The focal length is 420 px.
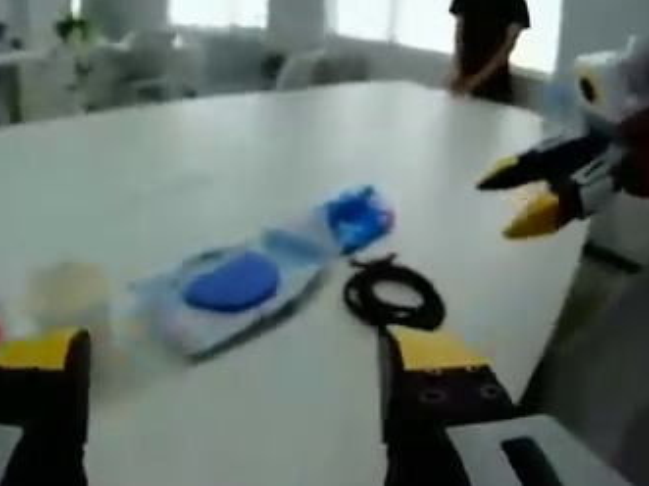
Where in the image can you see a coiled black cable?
[393, 292]

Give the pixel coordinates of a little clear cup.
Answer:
(67, 292)

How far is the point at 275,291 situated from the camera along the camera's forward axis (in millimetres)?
430

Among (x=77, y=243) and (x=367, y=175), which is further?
(x=367, y=175)

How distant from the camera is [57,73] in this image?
2.463m

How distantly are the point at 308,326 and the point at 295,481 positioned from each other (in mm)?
170

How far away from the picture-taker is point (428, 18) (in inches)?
93.92

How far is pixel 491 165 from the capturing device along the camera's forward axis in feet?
3.027

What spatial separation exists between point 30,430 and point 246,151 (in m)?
0.813

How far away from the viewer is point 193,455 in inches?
10.19

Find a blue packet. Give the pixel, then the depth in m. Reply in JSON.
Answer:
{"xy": [357, 218], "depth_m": 0.588}

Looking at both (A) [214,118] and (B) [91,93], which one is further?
(B) [91,93]

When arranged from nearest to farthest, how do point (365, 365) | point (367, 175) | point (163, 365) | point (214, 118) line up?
1. point (163, 365)
2. point (365, 365)
3. point (367, 175)
4. point (214, 118)

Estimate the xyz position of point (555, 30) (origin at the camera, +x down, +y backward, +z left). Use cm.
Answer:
(-108.9, -190.5, -141.4)

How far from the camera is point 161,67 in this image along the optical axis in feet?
8.750

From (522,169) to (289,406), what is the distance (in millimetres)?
277

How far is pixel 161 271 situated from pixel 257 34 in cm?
341.1

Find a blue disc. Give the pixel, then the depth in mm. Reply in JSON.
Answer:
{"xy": [224, 287], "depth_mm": 421}

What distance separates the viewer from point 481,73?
6.235 ft

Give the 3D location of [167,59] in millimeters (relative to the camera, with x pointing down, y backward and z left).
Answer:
(-1314, -2630, 1110)

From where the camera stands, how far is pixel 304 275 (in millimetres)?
453

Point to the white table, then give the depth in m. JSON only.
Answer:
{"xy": [253, 149], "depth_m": 0.848}
